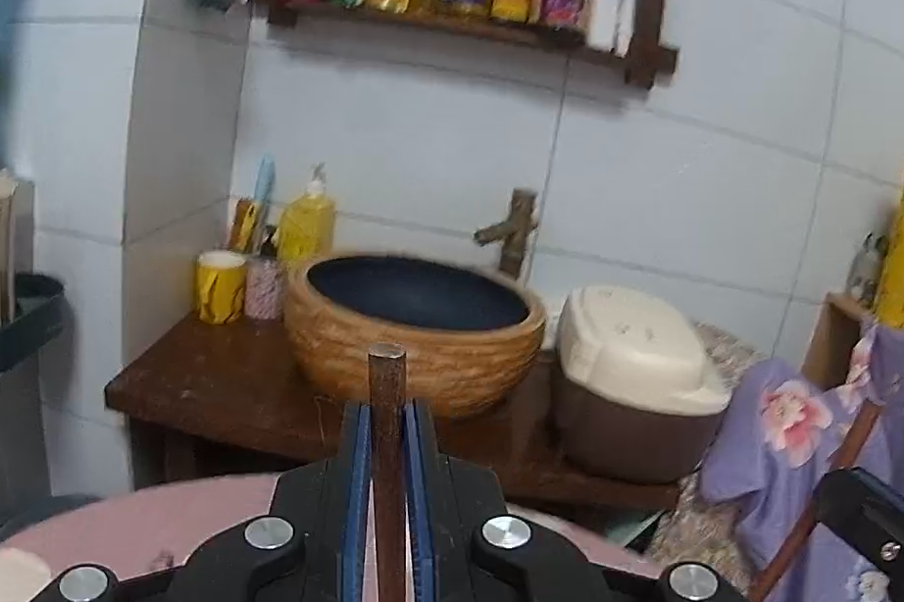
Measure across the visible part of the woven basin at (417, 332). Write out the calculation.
True size ~ 34.3 cm
Opposite edges: (284, 312), (535, 357)
Size in pixels = sqrt((535 - 284)**2 + (357 - 312)**2) = 255 px
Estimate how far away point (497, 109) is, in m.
1.05
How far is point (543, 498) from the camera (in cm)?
70.8
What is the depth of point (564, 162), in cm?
106.3
